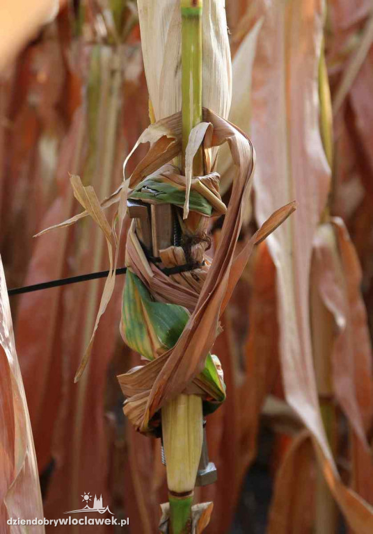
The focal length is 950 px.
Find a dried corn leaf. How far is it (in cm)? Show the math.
Location: (211, 288)
Endpoints: (145, 430), (250, 146)
Apparent size = sqrt((250 - 145)^2 + (430 - 146)^2) = 303 px
True size ≈ 18.6 cm
Distance = focal length * true size / apparent size = 950 * 18.6 / 303 = 58.3 cm
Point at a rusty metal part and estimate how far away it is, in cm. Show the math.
Location: (206, 466)
Endpoints: (204, 428), (207, 485)
Apparent size = sqrt((207 - 204)^2 + (485 - 428)^2) = 57 px
True size ≈ 3.7 cm
Distance = focal length * true size / apparent size = 950 * 3.7 / 57 = 61.7 cm
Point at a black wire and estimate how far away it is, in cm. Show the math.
Location: (97, 276)
Endpoints: (8, 290), (204, 262)
Apparent size = sqrt((204 - 8)^2 + (290 - 262)^2) = 198 px
True size ≈ 13.6 cm
Distance = focal length * true size / apparent size = 950 * 13.6 / 198 = 65.3 cm
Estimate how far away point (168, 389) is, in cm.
58.7
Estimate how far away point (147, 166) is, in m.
0.596
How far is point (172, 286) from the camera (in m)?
0.598
